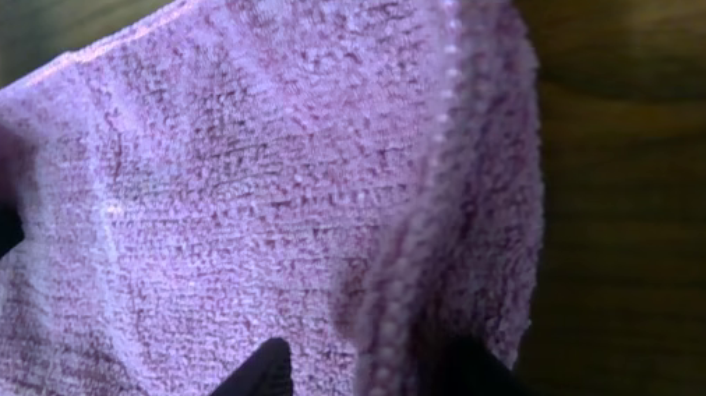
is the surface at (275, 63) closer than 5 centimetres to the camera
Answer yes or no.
no
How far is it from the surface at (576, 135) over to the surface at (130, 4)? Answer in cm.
Around 15.1 centimetres.
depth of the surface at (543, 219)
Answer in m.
About 0.084 metres from the camera.
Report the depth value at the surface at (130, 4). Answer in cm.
Depth: 15.8 centimetres.
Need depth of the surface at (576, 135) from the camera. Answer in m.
About 0.080 metres.
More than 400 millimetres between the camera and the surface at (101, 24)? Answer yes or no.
no
